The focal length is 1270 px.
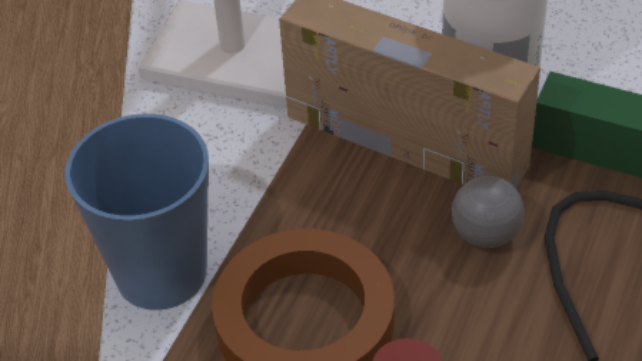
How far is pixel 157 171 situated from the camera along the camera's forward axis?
0.806 metres

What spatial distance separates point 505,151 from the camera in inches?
32.37

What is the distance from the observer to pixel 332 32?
836 millimetres

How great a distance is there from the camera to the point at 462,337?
78.5 centimetres

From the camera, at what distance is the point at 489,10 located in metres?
0.809

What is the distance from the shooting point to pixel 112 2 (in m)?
2.458

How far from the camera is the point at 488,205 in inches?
31.42

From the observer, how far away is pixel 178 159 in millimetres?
793

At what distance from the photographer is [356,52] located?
83.1 cm
